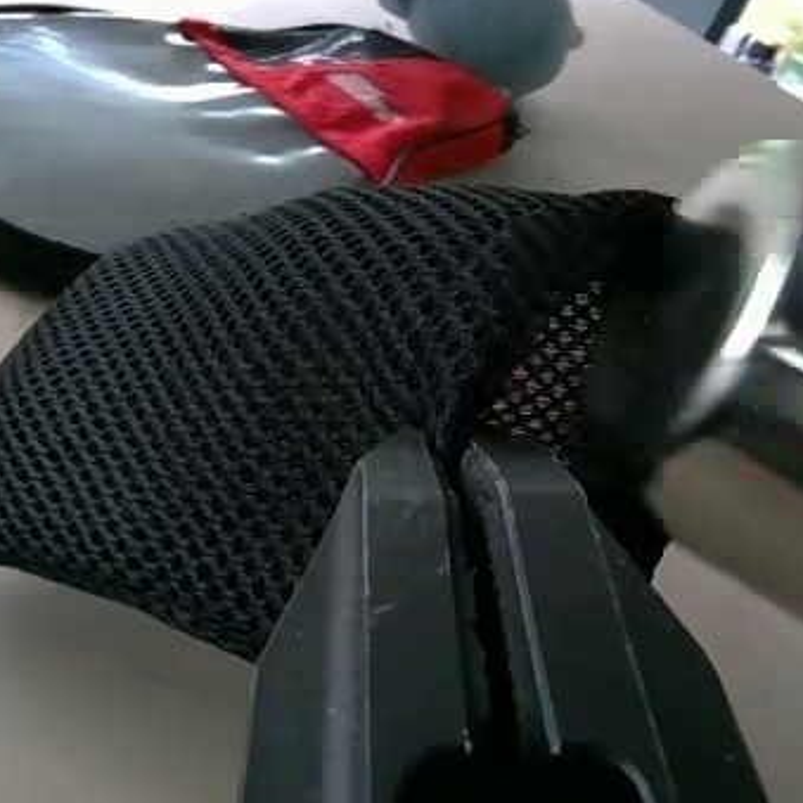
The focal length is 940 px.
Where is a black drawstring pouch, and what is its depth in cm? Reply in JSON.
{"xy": [242, 394], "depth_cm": 13.0}
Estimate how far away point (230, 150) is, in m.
0.344
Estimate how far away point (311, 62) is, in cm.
40.6
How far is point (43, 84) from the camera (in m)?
0.338
